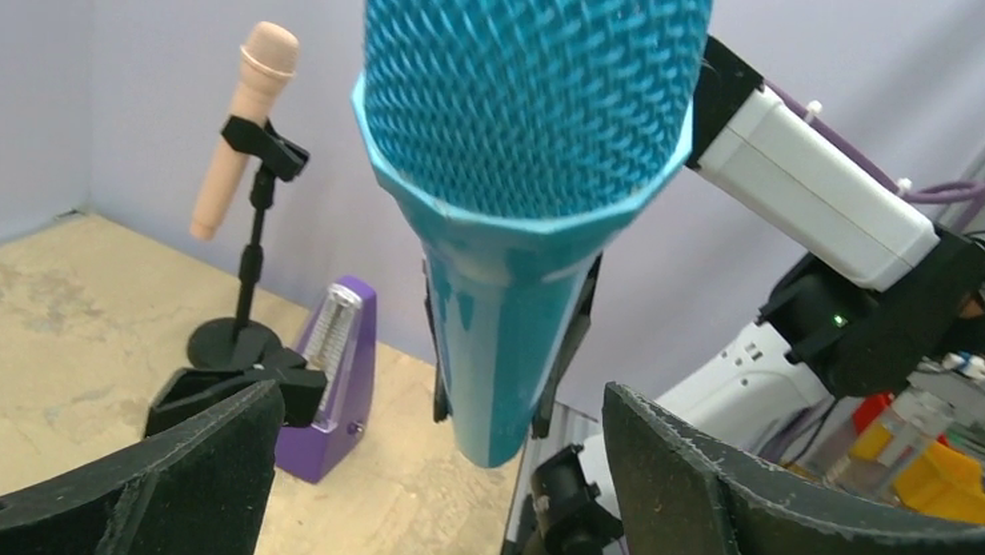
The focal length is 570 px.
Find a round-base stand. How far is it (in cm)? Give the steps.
Pixel: (215, 352)
Edges: (188, 343), (281, 343)
Span in the image = 281 - 188 = 93 px
Real span ≈ 10.5 cm
Depth = focal length * real span / span in the image = 570 * 10.5 / 93 = 64.4 cm
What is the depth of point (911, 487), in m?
0.89
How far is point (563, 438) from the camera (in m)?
0.77
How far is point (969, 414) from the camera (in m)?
0.67
